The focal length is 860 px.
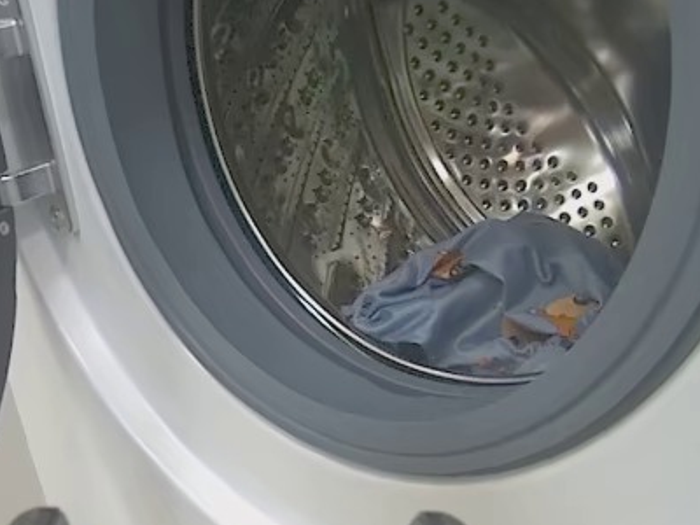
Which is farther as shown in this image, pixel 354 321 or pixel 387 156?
pixel 387 156

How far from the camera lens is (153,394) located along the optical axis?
49.6 cm

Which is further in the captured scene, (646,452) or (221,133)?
(221,133)

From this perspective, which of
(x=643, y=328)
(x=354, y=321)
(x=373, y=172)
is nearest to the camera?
(x=643, y=328)

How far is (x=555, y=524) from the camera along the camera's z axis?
0.352 m

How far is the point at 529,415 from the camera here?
1.114 ft

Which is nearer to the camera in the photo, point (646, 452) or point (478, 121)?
point (646, 452)

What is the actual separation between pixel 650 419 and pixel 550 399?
35mm

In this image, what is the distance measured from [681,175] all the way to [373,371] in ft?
0.726

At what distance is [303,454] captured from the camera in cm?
43.9

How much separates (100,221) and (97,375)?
0.098 m

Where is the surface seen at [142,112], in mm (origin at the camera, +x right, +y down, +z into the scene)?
(-110, -78, 454)

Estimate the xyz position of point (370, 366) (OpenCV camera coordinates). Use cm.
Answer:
(1.0, 5.7, 46.8)

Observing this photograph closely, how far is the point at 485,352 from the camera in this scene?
0.471 m

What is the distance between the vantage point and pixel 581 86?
633mm

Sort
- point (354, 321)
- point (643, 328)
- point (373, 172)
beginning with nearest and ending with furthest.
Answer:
point (643, 328), point (354, 321), point (373, 172)

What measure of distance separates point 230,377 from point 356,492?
9.1 centimetres

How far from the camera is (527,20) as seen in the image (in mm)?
641

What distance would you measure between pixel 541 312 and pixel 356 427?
0.131 metres

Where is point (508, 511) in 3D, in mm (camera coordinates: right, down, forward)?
(66, 106, 366)

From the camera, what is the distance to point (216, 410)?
1.540ft

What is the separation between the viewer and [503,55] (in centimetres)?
65.4

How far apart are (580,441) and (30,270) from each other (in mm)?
335
